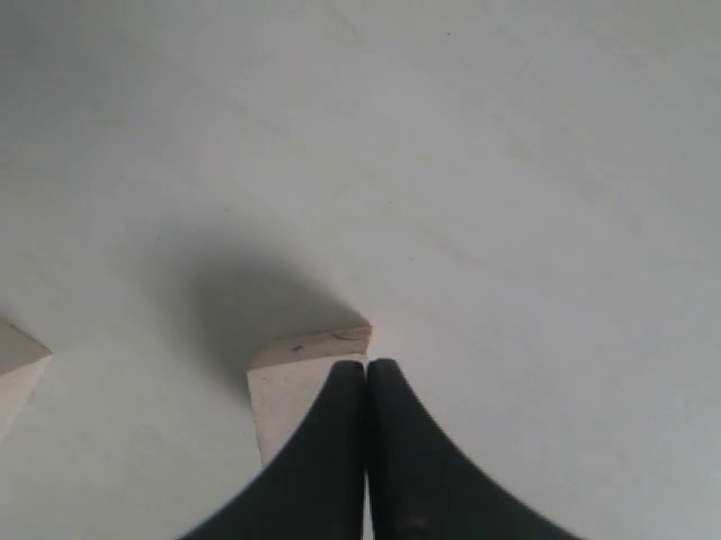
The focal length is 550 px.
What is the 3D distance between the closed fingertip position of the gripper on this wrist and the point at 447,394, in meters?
0.105

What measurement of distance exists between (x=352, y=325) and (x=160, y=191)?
0.092 metres

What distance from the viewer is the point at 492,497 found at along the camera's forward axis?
0.227 feet

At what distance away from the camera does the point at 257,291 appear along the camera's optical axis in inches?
8.65

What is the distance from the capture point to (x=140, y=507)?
227mm

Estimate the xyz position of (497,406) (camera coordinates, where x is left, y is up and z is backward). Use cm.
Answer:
(-5.4, -6.1, -21.6)

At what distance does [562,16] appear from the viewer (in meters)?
0.208

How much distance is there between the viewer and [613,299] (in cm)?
21.1

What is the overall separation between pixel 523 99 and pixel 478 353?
0.098 meters

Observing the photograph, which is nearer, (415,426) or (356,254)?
(415,426)

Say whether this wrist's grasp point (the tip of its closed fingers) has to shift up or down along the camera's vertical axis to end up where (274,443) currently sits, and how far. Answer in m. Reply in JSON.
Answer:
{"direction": "down", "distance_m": 0.030}

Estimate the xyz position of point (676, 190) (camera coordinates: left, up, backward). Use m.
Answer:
(-0.118, 0.022, -0.208)

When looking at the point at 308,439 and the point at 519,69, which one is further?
the point at 519,69

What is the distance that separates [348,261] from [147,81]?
0.105m

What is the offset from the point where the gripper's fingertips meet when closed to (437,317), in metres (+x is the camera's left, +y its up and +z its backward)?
(-0.029, 0.007, -0.096)

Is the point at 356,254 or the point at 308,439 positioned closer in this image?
the point at 308,439

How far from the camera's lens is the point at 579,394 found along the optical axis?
0.701ft

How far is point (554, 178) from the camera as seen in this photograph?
211 mm

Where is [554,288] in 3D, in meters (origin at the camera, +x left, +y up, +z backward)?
(-0.075, -0.015, -0.213)

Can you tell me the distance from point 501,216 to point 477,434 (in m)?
0.085

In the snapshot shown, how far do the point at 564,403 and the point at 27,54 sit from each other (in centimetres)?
24.9

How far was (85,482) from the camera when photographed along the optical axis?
22.8 centimetres

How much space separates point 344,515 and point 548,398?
6.65 inches

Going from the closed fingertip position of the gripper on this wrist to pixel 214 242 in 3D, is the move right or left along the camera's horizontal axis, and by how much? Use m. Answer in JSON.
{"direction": "left", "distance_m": 0.059}

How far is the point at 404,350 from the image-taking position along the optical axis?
0.713 ft
